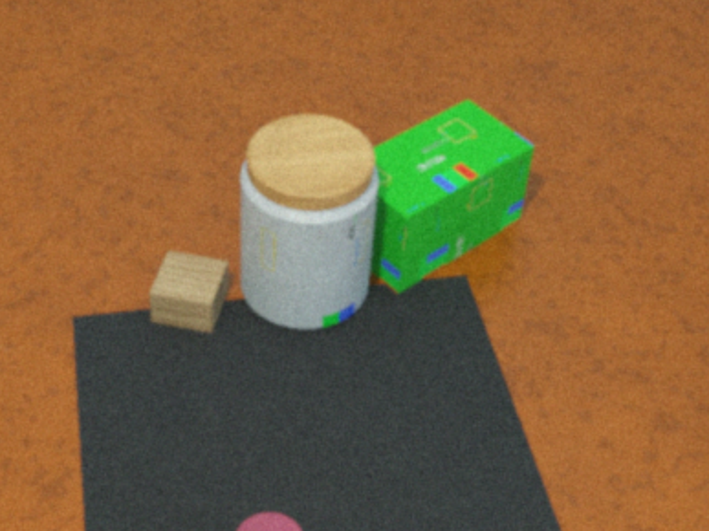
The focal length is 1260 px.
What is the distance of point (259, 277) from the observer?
2.678ft

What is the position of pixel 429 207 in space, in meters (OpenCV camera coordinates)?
(0.050, -0.038, 0.830)

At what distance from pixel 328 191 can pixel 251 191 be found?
53mm

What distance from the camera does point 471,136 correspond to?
34.68 inches

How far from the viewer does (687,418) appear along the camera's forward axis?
0.809 meters

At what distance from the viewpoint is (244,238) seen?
812 mm

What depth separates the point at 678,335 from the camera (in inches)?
33.81

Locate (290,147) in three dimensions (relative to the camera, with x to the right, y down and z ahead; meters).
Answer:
(-0.040, -0.074, 0.785)

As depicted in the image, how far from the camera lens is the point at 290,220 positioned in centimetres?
76.7

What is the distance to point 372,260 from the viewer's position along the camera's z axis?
34.42 inches

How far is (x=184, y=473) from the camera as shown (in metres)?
0.755

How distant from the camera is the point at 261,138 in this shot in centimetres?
79.0

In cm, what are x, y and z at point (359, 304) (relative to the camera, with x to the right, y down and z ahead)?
(0.4, 2.6, 85.0)
